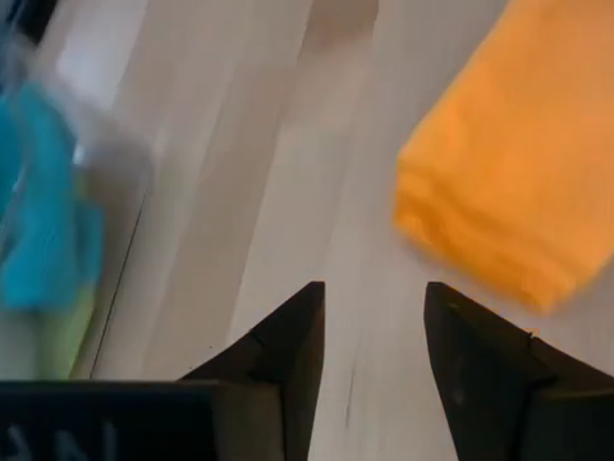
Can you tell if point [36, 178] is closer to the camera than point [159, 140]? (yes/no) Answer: Yes.
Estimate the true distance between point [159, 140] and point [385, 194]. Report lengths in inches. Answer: Approx. 6.5 inches.
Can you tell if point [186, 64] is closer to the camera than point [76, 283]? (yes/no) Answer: No.
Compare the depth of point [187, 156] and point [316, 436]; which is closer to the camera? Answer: Point [316, 436].
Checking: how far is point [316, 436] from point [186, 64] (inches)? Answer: Approx. 10.3 inches.
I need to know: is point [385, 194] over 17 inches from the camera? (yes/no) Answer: No.
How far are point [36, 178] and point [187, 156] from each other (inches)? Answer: Approx. 3.3 inches.
